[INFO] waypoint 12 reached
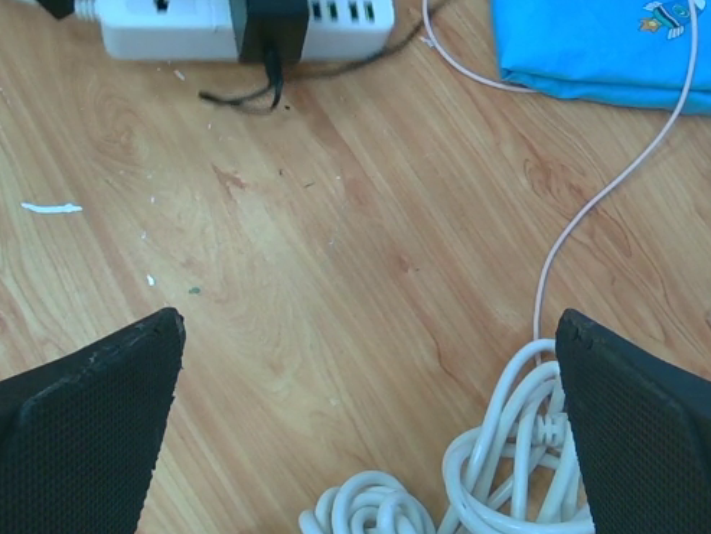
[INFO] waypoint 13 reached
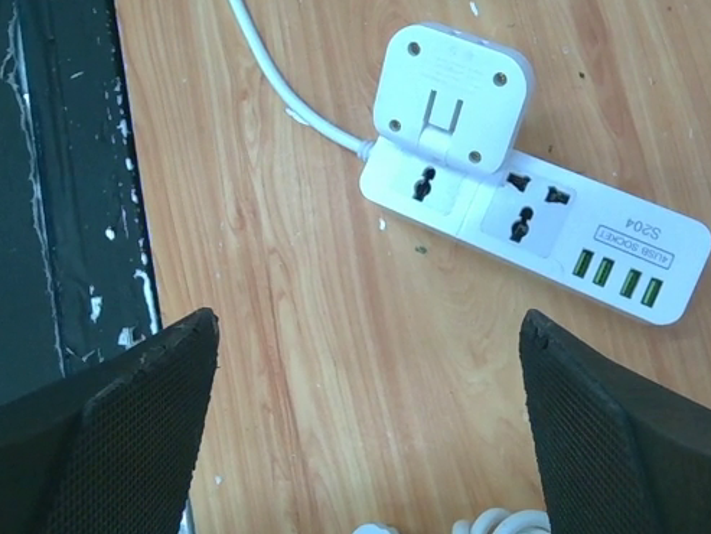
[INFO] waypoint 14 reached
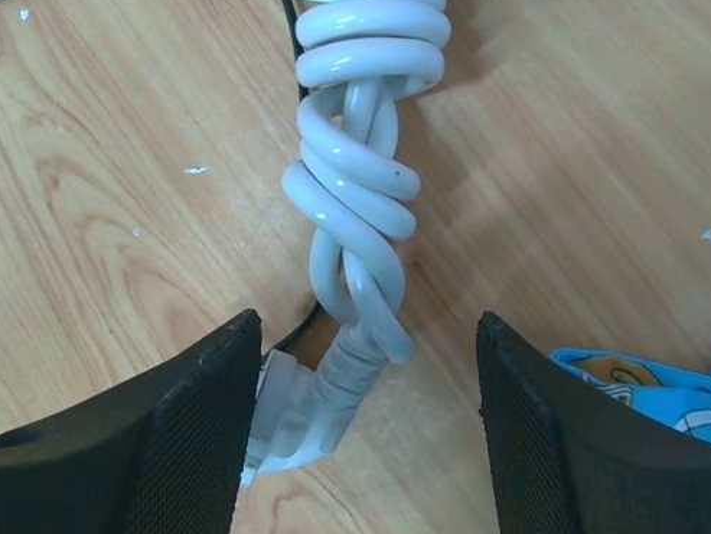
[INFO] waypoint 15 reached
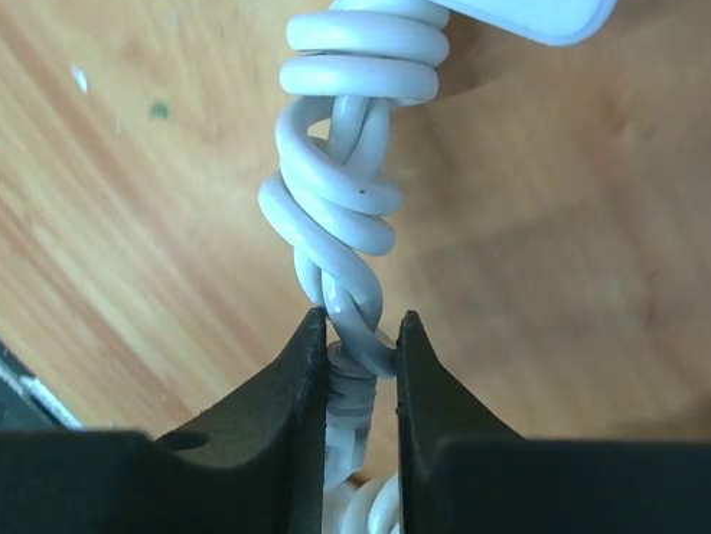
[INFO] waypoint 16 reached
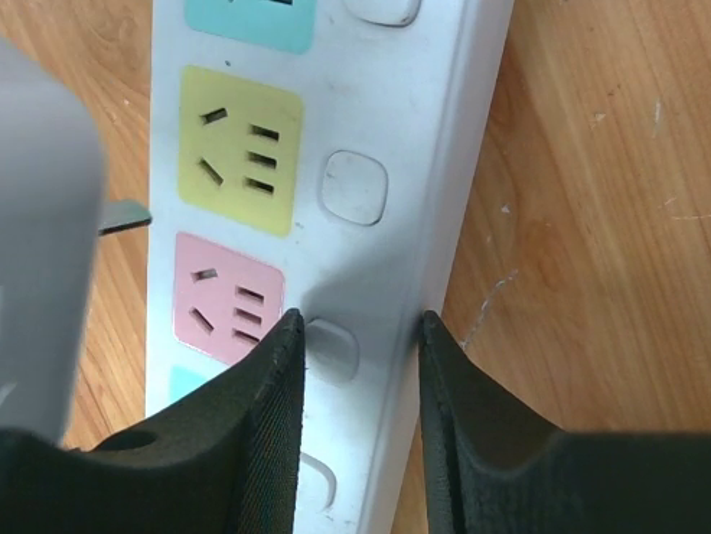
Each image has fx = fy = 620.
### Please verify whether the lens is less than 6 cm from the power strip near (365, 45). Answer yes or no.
No

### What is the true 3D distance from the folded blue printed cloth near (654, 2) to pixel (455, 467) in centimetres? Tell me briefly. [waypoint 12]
Around 30.2 cm, point to point.

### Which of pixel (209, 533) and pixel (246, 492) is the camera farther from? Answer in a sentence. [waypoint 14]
Pixel (246, 492) is more distant.

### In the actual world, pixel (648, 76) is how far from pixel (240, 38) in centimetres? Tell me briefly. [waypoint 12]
About 23.3 cm.

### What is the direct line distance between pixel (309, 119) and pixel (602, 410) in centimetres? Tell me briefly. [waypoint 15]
Roughly 11.9 cm in a straight line.

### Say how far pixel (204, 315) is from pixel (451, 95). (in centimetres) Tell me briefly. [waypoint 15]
Best guess: 12.0 cm.

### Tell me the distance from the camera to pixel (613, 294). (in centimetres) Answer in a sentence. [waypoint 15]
The camera is 15.2 cm from pixel (613, 294).

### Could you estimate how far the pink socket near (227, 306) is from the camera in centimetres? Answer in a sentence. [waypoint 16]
It's about 16.1 cm away.

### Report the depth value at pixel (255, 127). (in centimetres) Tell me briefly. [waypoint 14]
15.7 cm from the camera.

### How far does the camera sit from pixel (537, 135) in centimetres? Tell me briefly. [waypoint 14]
Depth: 13.6 cm.

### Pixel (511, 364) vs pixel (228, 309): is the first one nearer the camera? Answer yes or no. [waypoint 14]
Yes

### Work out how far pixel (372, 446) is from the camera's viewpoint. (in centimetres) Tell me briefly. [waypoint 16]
15.6 cm.

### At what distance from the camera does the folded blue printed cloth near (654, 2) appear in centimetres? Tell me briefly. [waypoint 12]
36.6 cm or so.

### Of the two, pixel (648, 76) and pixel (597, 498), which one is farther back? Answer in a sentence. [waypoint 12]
Pixel (648, 76) sits farther back.

